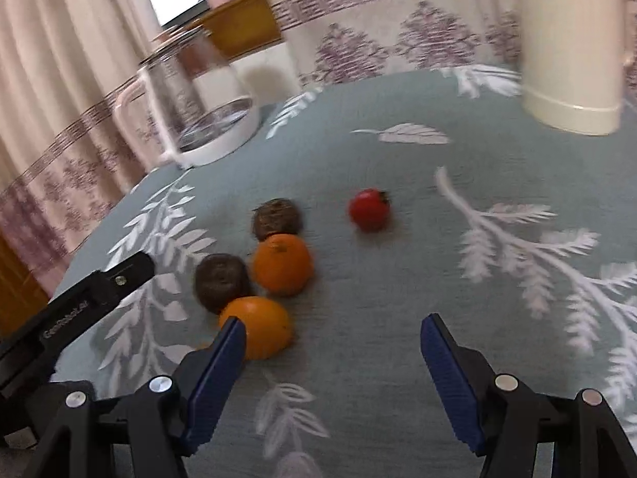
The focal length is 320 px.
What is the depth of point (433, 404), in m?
0.127
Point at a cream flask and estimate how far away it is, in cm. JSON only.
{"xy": [568, 37], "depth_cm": 18.0}
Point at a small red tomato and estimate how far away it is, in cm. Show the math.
Pixel: (370, 208)
Edges: (368, 189), (370, 233)
Size in pixels = √((370 − 368)² + (233 − 189)²) = 44 px
Real size ≈ 3.0 cm
Distance = focal length × real size / size in pixels = 320 × 3.0 / 44 = 21.8 cm
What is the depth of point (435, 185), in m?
0.232
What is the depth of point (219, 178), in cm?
36.5
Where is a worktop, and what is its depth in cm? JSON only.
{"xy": [517, 310], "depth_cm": 14.3}
